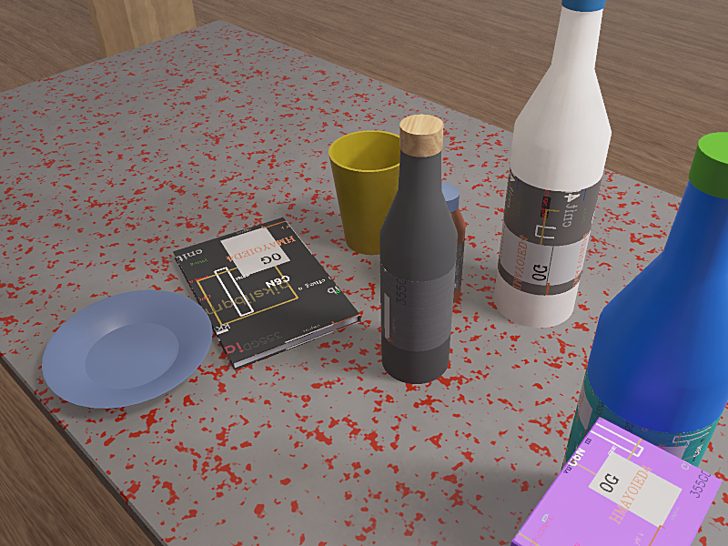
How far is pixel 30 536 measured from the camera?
4.409ft

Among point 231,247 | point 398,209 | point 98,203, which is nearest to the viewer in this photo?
point 398,209

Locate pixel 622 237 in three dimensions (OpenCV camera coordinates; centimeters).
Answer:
(27.9, -3.8, 76.4)

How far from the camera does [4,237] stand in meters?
0.794

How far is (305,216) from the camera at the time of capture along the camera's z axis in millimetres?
812

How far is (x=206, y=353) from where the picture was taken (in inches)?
24.44

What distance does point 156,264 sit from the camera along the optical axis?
75.0 cm

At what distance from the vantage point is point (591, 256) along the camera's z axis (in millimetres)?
741

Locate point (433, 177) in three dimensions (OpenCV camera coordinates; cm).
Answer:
(4.9, -6.7, 50.0)

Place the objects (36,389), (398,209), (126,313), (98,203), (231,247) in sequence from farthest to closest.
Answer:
(98,203) → (231,247) → (126,313) → (36,389) → (398,209)

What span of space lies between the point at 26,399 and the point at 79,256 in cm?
101.0

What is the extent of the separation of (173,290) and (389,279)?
0.270m

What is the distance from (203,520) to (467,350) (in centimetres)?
26.7

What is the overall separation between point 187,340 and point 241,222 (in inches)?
7.88

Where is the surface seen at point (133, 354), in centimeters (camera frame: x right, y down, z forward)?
(-20.9, 7.4, 64.1)

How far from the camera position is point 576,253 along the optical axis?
2.009ft

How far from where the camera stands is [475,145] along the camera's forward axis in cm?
92.8

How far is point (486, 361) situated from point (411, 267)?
148 mm

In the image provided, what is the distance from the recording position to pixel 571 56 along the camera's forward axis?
520mm

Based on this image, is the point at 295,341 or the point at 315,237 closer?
the point at 295,341

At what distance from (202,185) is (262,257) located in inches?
7.31

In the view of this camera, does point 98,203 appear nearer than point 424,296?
No
